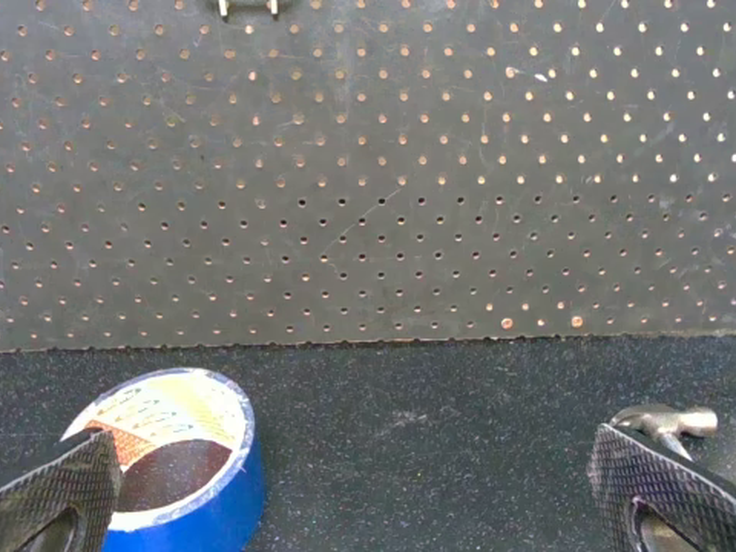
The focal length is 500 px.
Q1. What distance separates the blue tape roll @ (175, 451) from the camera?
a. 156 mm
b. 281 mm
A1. b

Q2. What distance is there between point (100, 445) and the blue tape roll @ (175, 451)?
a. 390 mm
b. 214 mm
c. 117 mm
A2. b

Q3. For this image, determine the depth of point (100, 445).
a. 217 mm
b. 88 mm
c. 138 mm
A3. b

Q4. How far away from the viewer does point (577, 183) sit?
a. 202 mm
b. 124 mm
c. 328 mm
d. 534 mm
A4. c

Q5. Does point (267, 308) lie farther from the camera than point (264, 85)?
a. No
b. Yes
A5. b

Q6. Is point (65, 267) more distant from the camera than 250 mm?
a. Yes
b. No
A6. a

